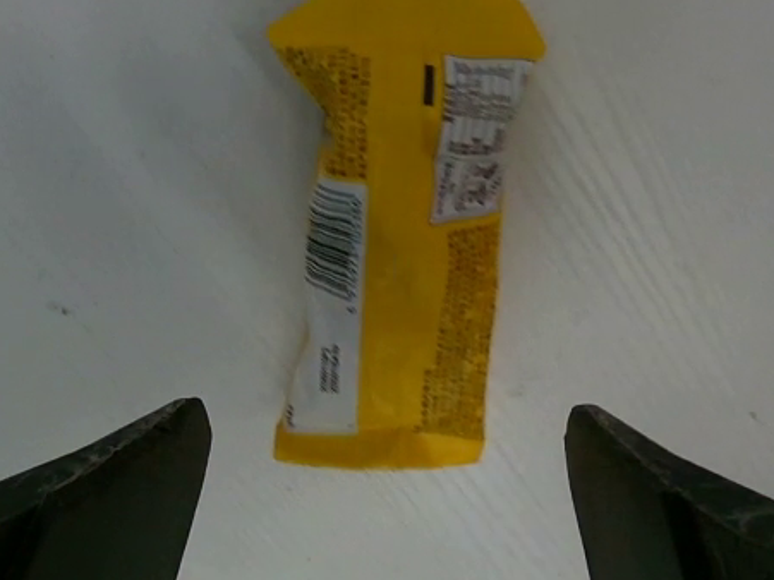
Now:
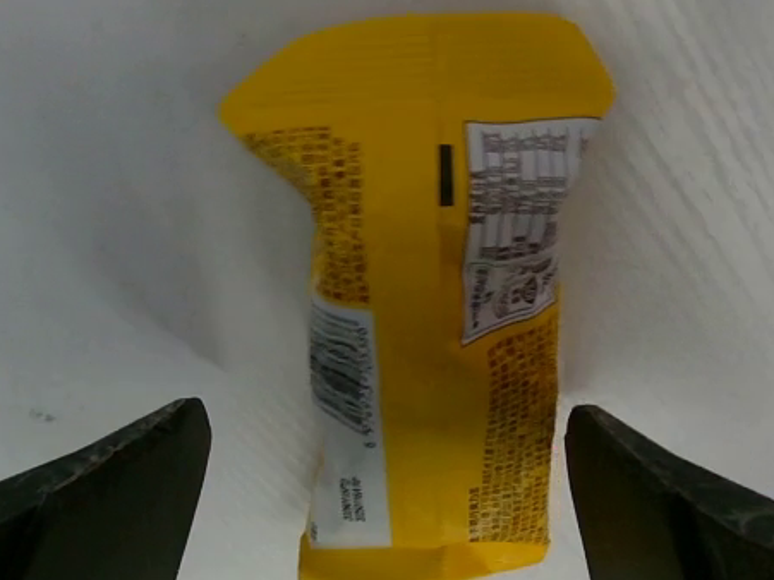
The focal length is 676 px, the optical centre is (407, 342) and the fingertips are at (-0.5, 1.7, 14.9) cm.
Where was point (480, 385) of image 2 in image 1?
[440, 263]
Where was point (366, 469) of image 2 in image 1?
[345, 337]
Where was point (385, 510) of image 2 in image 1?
[355, 388]
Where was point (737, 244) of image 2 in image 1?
[631, 183]
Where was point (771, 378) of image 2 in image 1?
[657, 295]
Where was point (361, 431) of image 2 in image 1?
[345, 297]
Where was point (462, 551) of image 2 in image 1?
[413, 440]
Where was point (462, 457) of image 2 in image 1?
[421, 333]
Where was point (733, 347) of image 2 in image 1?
[629, 267]
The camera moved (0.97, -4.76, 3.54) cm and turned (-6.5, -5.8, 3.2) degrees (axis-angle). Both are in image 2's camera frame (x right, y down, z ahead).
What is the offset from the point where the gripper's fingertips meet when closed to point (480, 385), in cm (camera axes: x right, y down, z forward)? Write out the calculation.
Same point in image 1: (440, 263)
Lens distortion: small
With the camera's turn undone = (440, 263) rotated by (6.5, 5.8, -3.2) degrees = (504, 179)
Parallax in y = 179 - 385 = -206 px
Pixels from centre = 179 - 342 = -163 px
Depth = (focal length * move down - pixels from centre * move ahead) / parallax = (676 * (-4.76) - (-163) * 3.54) / (-206) = (-3217.76 - (-577.02)) / (-206) = -2640.74 / (-206) = 12.8 cm
Right of the camera = (x - centre x) * depth / focal length = (480 - 407) * 12.8 / 676 = 1.4 cm
Down from the camera = (y - centre y) * depth / focal length = (385 - 342) * 12.8 / 676 = 0.8 cm
From the fingertips = (right, down, depth) - fingertips = (1.4, 0.8, 12.8) - (-0.5, 1.7, 14.9) = (1.9, -0.9, -2.1) cm
Is that point where the fingertips would close? no
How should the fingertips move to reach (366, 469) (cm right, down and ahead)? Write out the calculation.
Same point in image 1: (345, 337)
Lens distortion: small
With the camera's turn undone = (345, 337) rotated by (6.5, 5.8, -3.2) degrees = (411, 262)
Parallax in y = 262 - 469 = -207 px
Pixels from centre = 262 - 342 = -80 px
Depth = (focal length * move down - pixels from centre * move ahead) / parallax = (676 * (-4.76) - (-80) * 3.54) / (-207) = (-3217.76 - (-283.2)) / (-207) = -2934.56 / (-207) = 14.2 cm
Right of the camera = (x - centre x) * depth / focal length = (366 - 407) * 14.2 / 676 = -0.9 cm
Down from the camera = (y - centre y) * depth / focal length = (469 - 342) * 14.2 / 676 = 2.7 cm
From the fingertips = (right, down, depth) - fingertips = (-0.9, 2.7, 14.2) - (-0.5, 1.7, 14.9) = (-0.4, 1.0, -0.7) cm
Is that point where the fingertips would close? yes
